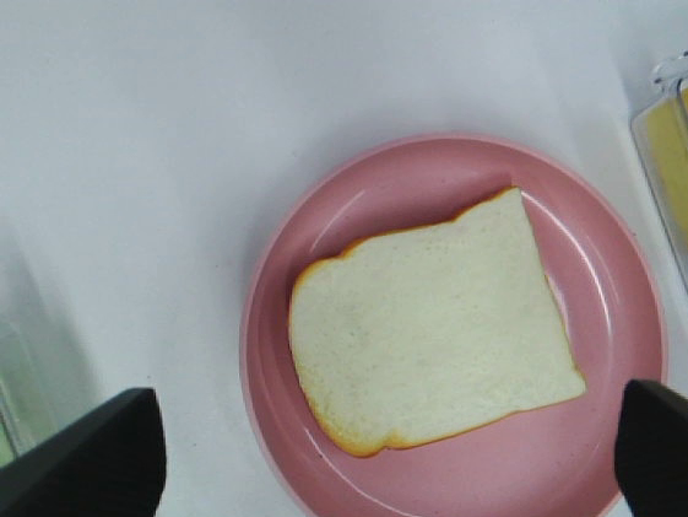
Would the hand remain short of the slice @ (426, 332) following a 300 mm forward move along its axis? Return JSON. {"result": false}
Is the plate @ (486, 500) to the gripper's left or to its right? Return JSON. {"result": "right"}
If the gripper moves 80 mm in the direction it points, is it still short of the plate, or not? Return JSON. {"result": true}
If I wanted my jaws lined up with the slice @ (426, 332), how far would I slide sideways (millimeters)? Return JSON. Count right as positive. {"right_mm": 20}
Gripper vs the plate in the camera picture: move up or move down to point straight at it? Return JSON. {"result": "down"}
